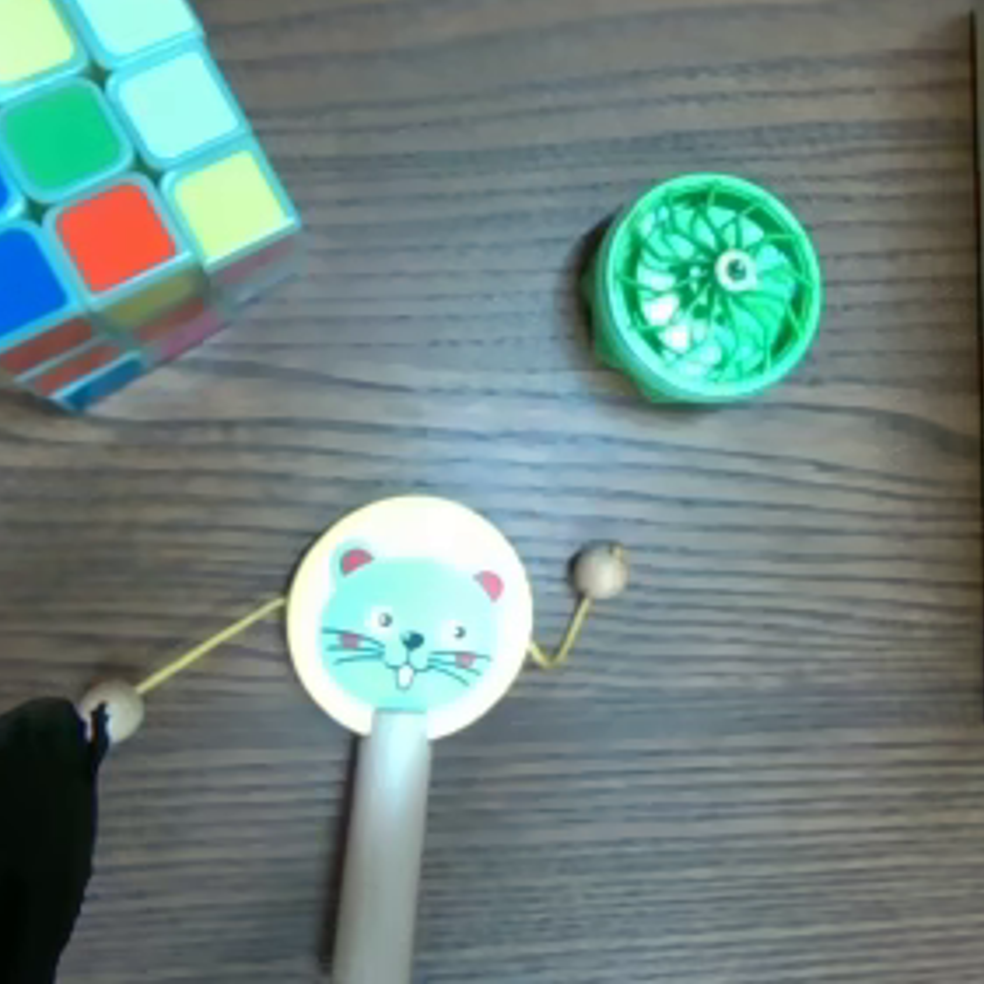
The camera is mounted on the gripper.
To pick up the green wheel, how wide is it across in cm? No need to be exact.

5 cm.

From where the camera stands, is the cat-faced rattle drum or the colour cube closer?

The colour cube.

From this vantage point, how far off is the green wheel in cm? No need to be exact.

25 cm.

